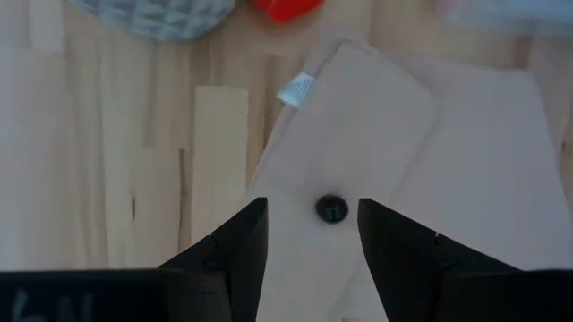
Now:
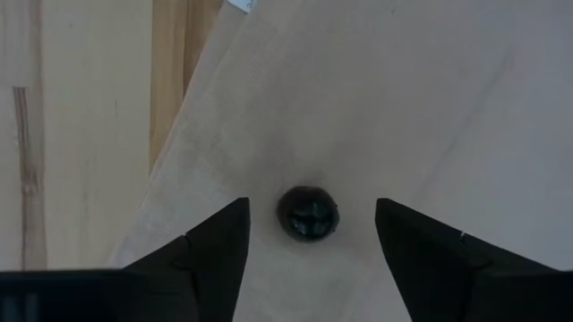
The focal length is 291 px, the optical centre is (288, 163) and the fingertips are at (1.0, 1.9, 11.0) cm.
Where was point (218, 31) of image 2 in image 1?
[282, 119]
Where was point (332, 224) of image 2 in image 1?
[347, 215]
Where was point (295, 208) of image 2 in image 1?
[325, 206]
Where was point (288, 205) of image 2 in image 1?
[321, 204]
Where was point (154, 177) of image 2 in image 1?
[249, 192]
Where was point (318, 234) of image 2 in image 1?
[337, 219]
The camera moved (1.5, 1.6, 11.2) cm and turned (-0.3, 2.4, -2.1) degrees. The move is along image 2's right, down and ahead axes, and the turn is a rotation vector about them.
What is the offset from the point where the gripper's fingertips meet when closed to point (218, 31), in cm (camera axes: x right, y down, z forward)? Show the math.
Match in image 1: (282, 119)
Lens distortion: small
With the camera's turn undone = (282, 119) rotated by (0.3, -2.4, 2.1) degrees = (271, 117)
Shift in y = 117 − 31 = 86 px
Pixels from centre = 117 − 163 = -46 px
Depth = (focal length × move down − pixels from centre × move ahead) ÷ shift = (291 × 1.6 − (-46) × 11.2) ÷ 86 = (465.6 − (-515.2)) ÷ 86 = 980.8 ÷ 86 = 11.4 cm
Right of the camera = (x − centre x) × depth ÷ focal length = (218 − 288) × 11.4 ÷ 291 = -2.7 cm
Down from the camera = (y − centre y) × depth ÷ focal length = (31 − 163) × 11.4 ÷ 291 = -5.2 cm
Offset = (right, down, depth) − fingertips = (-2.7, -5.2, 11.4) − (1.0, 1.9, 11.0) = (-3.7, -7.1, 0.4) cm
Between the fingers? no
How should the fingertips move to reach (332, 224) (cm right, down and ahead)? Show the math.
Match in image 1: (347, 215)
Lens distortion: small
With the camera's turn undone = (347, 215) rotated by (0.3, -2.4, 2.1) degrees = (332, 215)
Shift in y = 215 − 224 = -9 px, too small to triangulate
Depth ≈ 12.7 cm
Right of the camera = (x − centre x) × depth ÷ focal length = (332 − 288) × 12.7 ÷ 291 = 1.9 cm
Down from the camera = (y − centre y) × depth ÷ focal length = (224 − 163) × 12.7 ÷ 291 = 2.7 cm
Offset = (right, down, depth) − fingertips = (1.9, 2.7, 12.7) − (1.0, 1.9, 11.0) = (0.9, 0.8, 1.7) cm
Between the fingers? maybe
